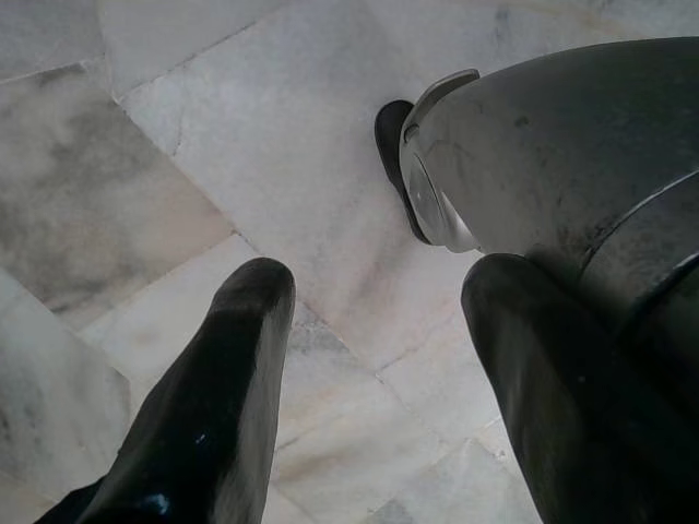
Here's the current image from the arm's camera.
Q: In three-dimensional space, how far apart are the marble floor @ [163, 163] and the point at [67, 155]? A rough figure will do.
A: 13 cm
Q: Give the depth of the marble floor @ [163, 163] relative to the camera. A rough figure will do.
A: 59 cm
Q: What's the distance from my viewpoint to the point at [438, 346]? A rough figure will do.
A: 65 cm
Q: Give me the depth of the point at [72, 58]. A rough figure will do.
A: 55 cm
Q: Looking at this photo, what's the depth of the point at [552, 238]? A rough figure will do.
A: 9 cm
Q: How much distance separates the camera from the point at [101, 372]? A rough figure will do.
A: 70 cm
